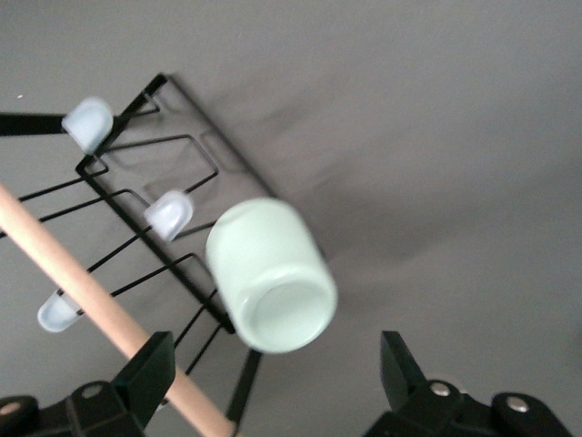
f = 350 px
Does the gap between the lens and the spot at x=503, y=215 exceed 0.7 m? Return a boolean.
False
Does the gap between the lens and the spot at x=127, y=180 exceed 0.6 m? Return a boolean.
False
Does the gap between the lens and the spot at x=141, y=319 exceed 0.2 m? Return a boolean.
True
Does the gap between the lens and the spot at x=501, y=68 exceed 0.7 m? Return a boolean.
False
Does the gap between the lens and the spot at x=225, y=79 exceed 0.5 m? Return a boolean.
False
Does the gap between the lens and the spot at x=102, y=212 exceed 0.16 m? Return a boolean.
True
